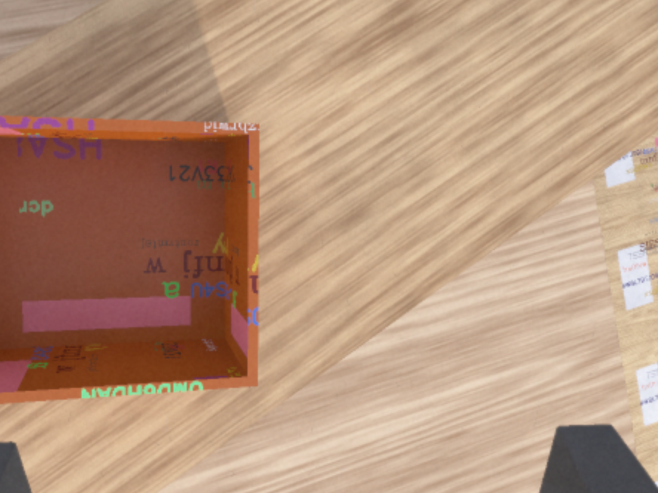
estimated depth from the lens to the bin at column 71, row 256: 12 in
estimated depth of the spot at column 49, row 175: 12 in
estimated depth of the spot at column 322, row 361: 14 in
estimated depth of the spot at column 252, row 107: 13 in
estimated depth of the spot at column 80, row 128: 10 in
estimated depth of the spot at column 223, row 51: 13 in
